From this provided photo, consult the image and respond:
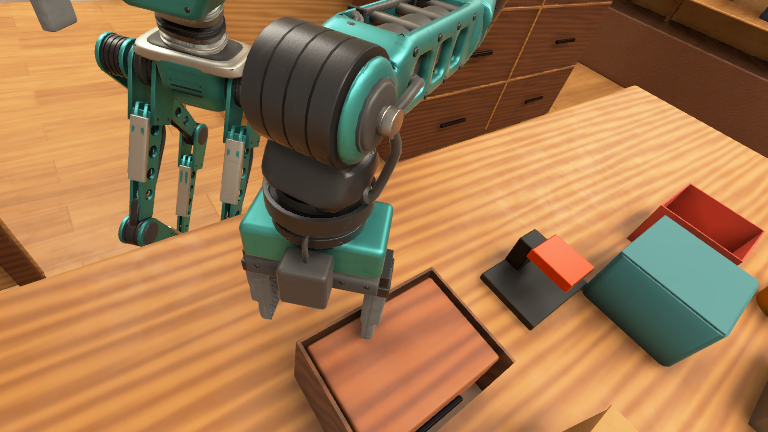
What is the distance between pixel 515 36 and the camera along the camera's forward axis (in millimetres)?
1789

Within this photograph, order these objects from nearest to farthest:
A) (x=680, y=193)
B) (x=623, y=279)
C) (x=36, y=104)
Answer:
(x=623, y=279) < (x=680, y=193) < (x=36, y=104)

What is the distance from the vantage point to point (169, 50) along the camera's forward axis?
27.34 inches

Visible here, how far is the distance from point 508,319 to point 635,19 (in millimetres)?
3617

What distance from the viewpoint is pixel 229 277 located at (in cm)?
43.4

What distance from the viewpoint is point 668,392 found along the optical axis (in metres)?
0.443

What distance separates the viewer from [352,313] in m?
0.345

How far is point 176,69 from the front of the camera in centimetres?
70.6

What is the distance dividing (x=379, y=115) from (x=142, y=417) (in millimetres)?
341

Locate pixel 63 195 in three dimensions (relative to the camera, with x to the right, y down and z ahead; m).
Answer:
(-1.196, -0.076, 1.394)

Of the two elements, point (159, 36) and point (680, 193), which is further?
point (159, 36)

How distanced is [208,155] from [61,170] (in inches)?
20.96

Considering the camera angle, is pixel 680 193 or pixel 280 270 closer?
pixel 280 270

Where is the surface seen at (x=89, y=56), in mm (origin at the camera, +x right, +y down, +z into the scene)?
(-1602, -868, 2033)

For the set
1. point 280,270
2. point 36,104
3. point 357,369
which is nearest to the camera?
point 280,270

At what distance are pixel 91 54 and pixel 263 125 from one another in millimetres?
2569

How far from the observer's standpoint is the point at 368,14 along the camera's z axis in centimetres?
23.8

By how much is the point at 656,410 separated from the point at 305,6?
74.21 inches

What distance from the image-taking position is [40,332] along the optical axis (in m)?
0.357

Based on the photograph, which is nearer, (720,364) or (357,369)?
(357,369)

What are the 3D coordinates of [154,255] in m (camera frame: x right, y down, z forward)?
(-0.267, 0.046, 0.435)

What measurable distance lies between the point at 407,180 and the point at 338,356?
354mm

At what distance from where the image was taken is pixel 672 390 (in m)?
0.445
